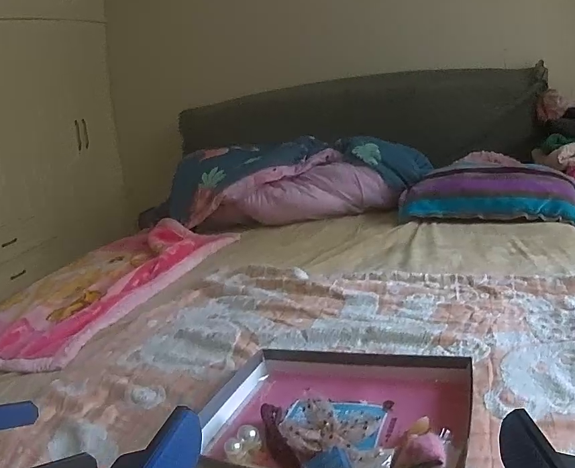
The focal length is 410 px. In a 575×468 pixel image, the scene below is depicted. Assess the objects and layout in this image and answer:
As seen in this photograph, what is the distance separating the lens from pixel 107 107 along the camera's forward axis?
2922 millimetres

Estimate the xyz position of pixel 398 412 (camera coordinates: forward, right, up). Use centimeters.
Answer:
(43.5, 12.7, -20.7)

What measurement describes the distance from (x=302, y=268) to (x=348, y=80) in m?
1.633

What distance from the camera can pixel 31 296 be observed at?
125.6 centimetres

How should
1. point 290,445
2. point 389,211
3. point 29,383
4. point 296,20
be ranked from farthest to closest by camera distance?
point 296,20
point 389,211
point 29,383
point 290,445

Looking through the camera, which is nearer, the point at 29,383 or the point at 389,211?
the point at 29,383

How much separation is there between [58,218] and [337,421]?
2.682m

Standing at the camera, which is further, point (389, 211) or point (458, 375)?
point (389, 211)

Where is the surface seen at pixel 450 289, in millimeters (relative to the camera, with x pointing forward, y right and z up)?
(756, 318, -104)

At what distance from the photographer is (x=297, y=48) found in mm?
2395

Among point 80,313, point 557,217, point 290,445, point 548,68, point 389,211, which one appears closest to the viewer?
point 290,445

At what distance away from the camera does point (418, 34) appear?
2.101 meters

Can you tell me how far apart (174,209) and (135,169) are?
1.615m

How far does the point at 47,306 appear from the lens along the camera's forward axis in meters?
1.096

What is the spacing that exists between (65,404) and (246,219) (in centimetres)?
110.1

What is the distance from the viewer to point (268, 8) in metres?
2.397

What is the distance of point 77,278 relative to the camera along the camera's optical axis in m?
1.340

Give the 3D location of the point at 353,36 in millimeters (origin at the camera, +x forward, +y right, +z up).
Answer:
(2250, 348, 1196)

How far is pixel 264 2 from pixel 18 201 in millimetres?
1968

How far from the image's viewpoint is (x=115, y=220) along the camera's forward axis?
3008mm

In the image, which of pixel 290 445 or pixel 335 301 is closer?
pixel 290 445

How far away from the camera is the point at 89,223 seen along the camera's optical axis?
277.3 cm

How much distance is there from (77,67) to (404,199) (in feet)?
8.637
